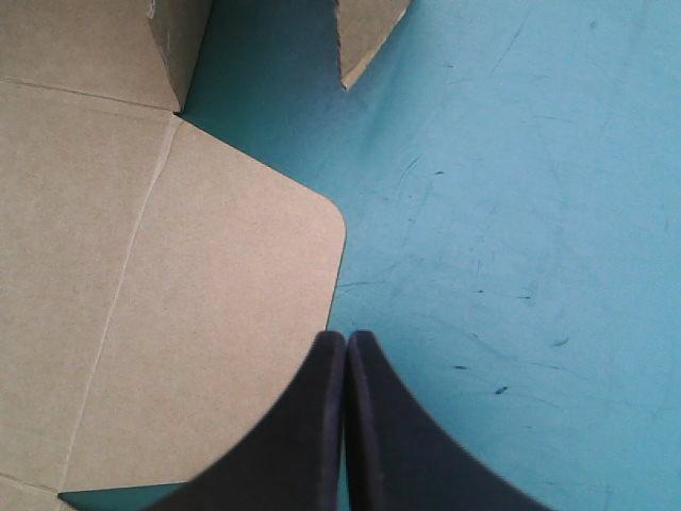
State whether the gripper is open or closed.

Closed

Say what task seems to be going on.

Possibly folding or handling a cardboard box

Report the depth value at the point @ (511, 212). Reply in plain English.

24.0 cm or so.

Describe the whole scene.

Brown cardboard with creased fold lines and flaps, apparently part of a box, fills the left side and top of the view. It rests on a scuffed teal-blue surface with dark scratches and marks. A dark, pointed gripper reaches in from the bottom edge.

